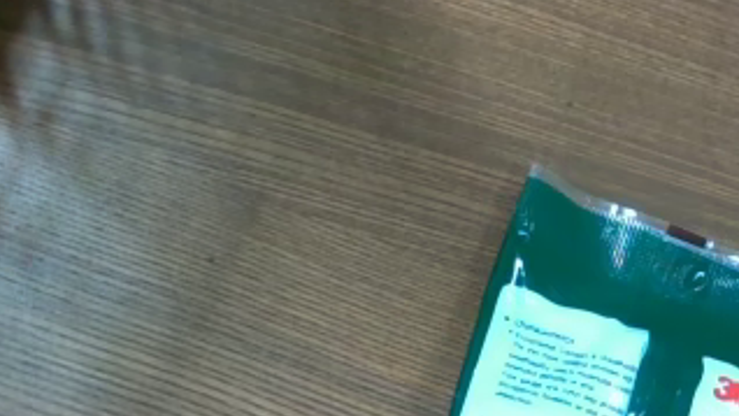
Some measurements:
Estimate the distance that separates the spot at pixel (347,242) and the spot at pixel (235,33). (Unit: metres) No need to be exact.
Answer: 0.09 meters.
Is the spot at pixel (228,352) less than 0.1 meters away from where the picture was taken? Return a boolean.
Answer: False
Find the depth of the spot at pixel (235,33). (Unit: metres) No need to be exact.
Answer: 0.28 meters.
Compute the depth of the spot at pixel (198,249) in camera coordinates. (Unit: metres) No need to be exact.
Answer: 0.25 meters.
